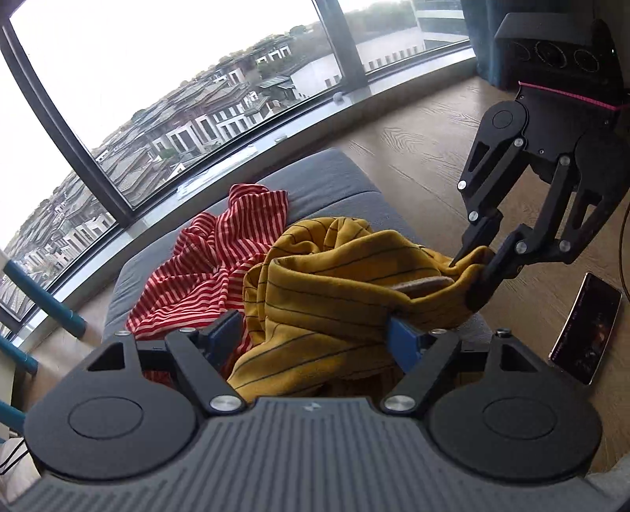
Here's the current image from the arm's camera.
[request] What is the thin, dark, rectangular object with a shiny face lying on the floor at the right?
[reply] It looks like a smartphone lying face up.
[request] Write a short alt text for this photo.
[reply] Robot grippers handle striped clothes on a grey cushioned seat beside a large window.
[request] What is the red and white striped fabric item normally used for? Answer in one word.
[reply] Wearing
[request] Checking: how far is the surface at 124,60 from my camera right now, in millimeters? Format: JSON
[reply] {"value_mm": 560}
